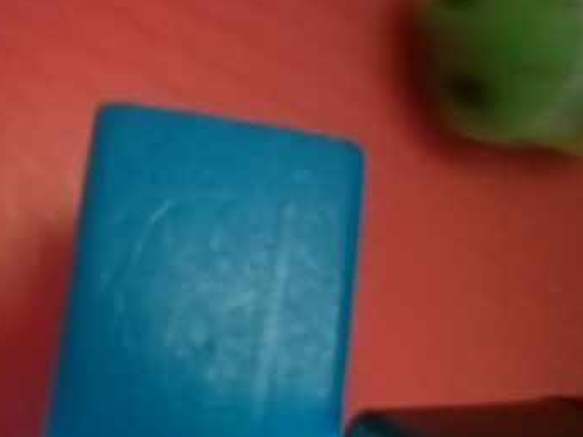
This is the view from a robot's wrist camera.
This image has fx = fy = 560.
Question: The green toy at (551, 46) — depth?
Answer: Approx. 3.9 in

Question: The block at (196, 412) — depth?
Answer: Approx. 2.4 in

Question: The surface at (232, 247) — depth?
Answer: Approx. 2.6 in

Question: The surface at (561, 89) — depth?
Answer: Approx. 4.1 in

